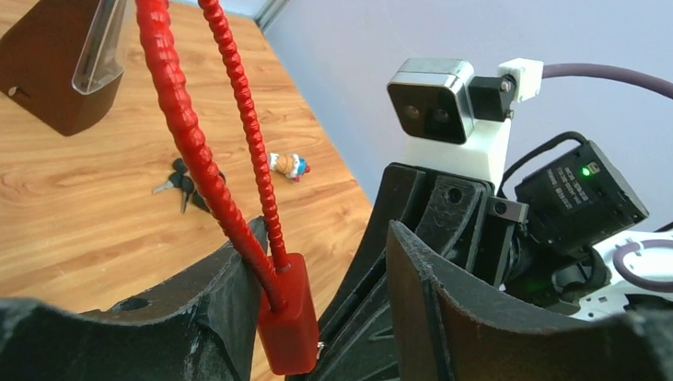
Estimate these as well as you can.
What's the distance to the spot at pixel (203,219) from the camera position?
That's 20.6 inches.
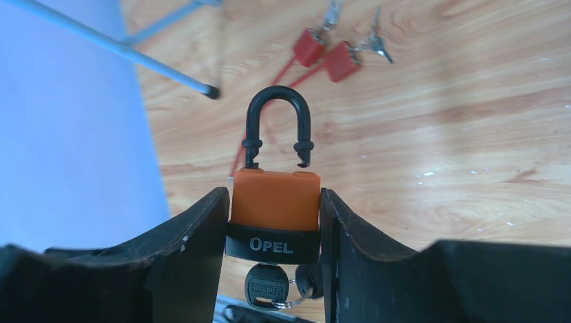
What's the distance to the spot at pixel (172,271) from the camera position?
That's 2.9 inches.
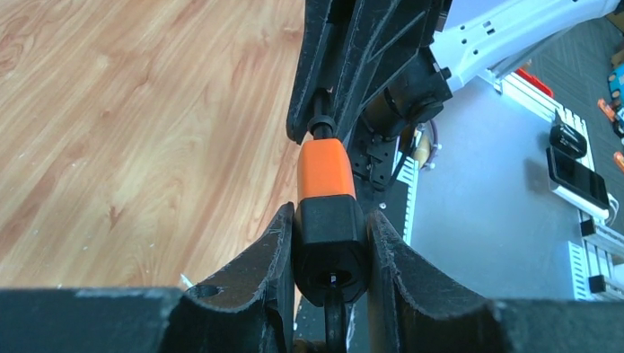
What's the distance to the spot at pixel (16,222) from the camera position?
That's 13.7 inches.
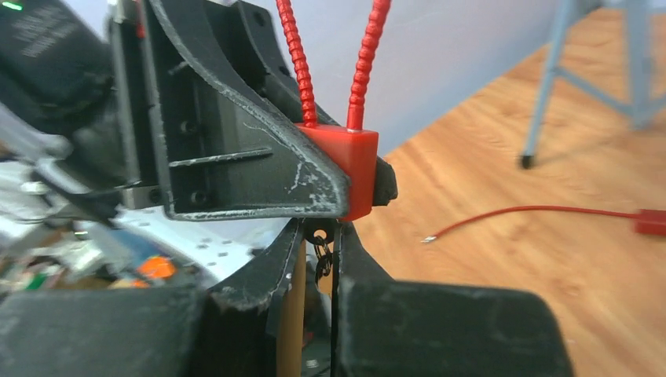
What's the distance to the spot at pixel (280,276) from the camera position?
That's 3.3 inches.
